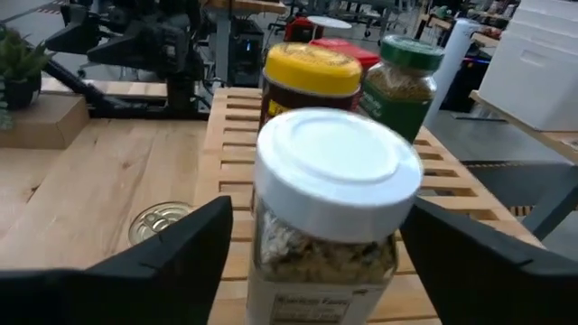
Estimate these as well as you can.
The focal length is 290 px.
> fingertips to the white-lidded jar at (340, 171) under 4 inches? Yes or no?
Yes.
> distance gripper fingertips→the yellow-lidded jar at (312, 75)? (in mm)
61 millimetres.
